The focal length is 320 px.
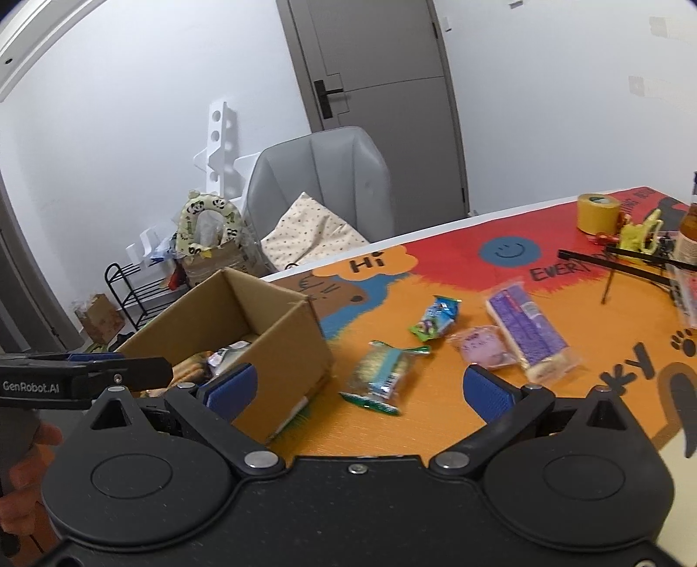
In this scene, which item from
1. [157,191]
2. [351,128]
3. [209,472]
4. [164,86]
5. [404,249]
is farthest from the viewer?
[157,191]

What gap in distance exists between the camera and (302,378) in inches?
10.93

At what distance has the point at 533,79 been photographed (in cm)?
90.0

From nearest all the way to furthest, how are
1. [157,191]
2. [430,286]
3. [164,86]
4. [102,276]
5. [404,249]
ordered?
[430,286] → [404,249] → [164,86] → [157,191] → [102,276]

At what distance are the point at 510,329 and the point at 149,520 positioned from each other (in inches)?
12.49

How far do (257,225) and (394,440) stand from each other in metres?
0.900

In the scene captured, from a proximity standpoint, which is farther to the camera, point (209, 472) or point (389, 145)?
point (389, 145)

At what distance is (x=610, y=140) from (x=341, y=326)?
3.084 feet

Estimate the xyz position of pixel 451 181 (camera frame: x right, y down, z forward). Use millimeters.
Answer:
(602, -691, 1966)

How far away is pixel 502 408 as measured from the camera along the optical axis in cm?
9.6

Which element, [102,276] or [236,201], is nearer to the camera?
[236,201]

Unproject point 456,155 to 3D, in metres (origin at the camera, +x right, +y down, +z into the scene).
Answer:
(0.626, -0.842, 1.874)

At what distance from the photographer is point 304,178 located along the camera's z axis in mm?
1037

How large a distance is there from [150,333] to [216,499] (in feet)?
1.092

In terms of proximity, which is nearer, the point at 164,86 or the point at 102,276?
the point at 164,86

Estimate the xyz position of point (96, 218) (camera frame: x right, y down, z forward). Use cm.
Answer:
(-184.0, -49.3, 170.4)

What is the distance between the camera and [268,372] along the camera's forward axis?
0.250 metres

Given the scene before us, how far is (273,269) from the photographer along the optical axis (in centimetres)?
104.2

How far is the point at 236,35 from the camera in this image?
4.349ft

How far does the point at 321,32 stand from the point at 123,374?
1934mm

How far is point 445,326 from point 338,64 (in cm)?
176.4

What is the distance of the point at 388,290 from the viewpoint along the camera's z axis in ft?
1.431

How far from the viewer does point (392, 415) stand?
0.897 ft
